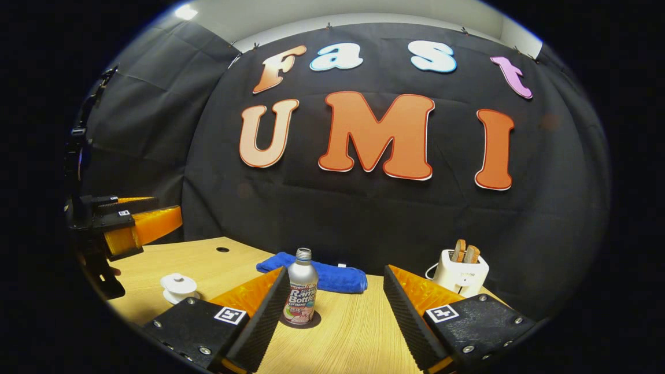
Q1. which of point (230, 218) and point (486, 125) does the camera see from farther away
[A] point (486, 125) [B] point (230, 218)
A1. B

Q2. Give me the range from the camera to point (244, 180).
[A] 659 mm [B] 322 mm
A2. A

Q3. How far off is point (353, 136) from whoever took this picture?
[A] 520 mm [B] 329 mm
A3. A

